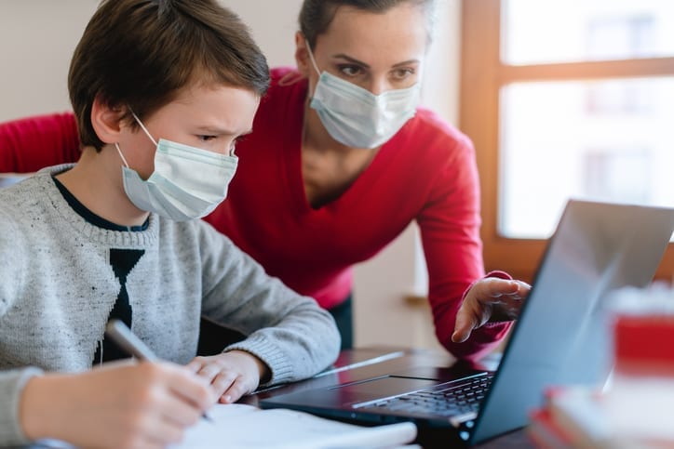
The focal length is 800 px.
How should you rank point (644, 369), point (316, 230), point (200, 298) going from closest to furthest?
point (644, 369) < point (200, 298) < point (316, 230)

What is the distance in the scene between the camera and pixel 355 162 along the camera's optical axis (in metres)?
1.46

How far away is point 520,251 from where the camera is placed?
221 centimetres

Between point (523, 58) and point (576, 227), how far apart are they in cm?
168

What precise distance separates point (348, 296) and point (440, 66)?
796mm

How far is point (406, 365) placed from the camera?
1.11 metres

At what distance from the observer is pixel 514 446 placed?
713 millimetres

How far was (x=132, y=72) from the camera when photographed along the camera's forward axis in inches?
38.9

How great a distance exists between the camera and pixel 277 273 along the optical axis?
1.50 m

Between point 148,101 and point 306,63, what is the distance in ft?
1.39

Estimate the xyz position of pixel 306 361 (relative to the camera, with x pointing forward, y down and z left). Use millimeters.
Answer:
(1047, 179, 40)

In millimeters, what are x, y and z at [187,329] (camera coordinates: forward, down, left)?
(1129, 148, 211)

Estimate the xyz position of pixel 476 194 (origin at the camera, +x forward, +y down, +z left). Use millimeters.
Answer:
(1421, -53, -247)

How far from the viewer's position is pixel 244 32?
3.49 feet

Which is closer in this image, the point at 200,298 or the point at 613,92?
the point at 200,298

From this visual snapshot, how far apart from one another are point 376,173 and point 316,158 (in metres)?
0.11

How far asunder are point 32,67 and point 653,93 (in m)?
1.68

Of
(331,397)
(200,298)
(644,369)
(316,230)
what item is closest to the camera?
(644,369)

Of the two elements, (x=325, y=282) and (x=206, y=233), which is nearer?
(x=206, y=233)

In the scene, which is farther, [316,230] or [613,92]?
[613,92]

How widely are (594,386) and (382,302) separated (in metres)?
1.51

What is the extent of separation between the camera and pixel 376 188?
4.69 ft

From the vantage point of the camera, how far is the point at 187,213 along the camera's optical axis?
1048 mm
